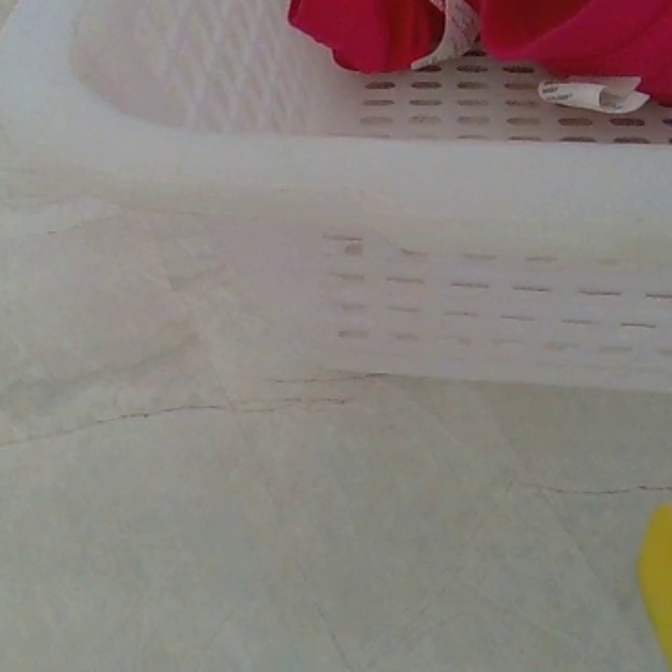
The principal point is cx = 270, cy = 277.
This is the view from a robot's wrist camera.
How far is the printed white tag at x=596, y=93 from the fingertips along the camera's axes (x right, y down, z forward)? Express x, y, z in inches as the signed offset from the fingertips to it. [3.7, -3.5, 4.4]
